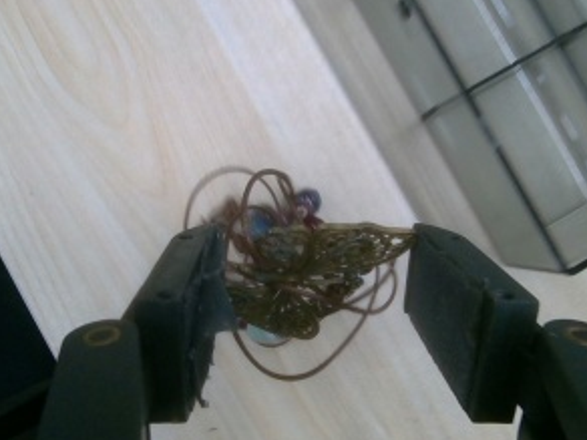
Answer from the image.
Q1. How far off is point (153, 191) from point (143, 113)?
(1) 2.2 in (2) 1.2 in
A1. (2)

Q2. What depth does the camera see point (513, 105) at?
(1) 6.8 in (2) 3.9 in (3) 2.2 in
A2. (1)

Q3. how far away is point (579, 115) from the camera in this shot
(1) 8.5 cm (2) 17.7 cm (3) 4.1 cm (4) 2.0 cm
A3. (2)

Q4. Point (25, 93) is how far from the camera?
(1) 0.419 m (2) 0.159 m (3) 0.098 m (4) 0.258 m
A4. (2)

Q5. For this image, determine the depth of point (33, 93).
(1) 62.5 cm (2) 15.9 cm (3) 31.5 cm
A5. (2)

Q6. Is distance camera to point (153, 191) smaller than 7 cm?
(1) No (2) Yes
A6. (1)

